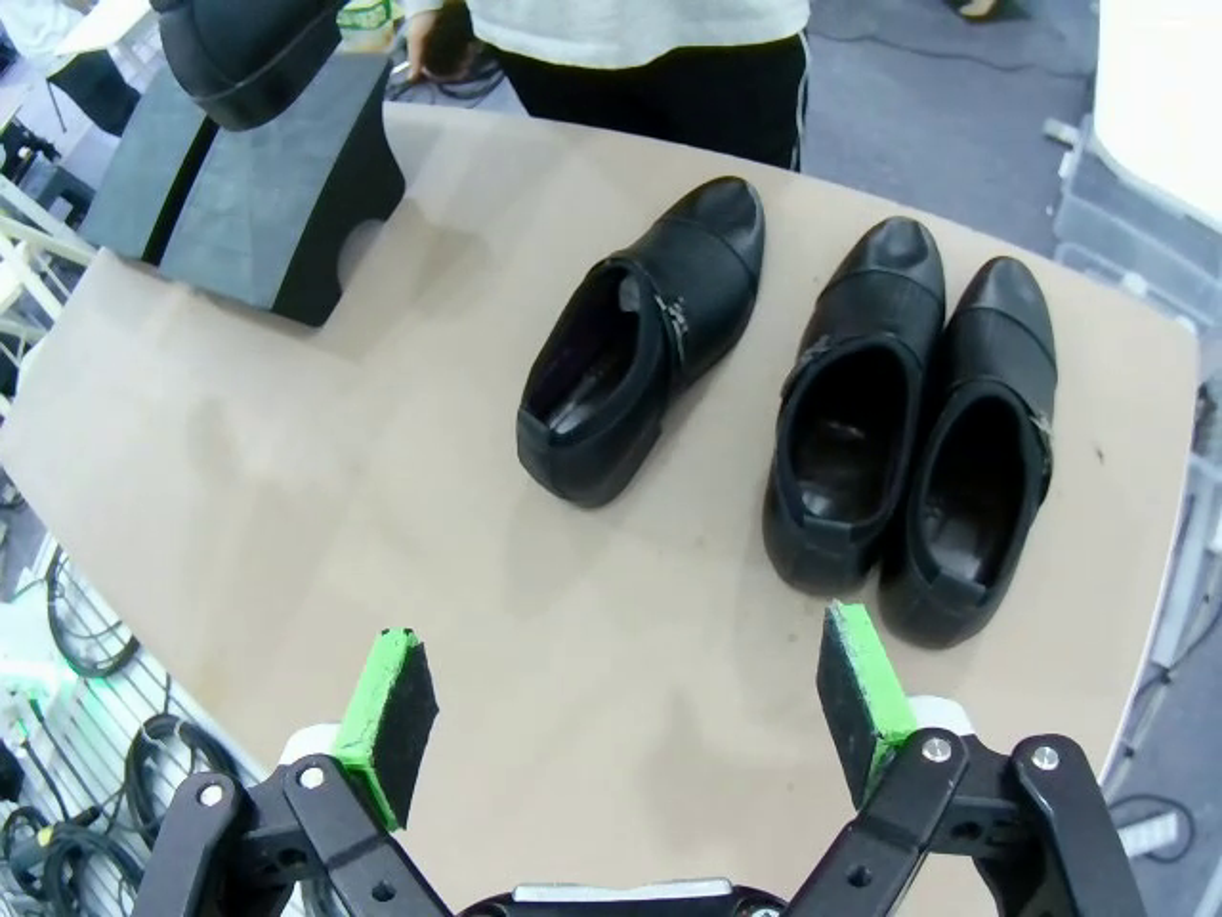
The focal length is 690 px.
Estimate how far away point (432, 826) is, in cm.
40.3
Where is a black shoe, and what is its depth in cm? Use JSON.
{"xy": [663, 306], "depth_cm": 39.7}
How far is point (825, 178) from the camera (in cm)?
152.7
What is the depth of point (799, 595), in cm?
40.3
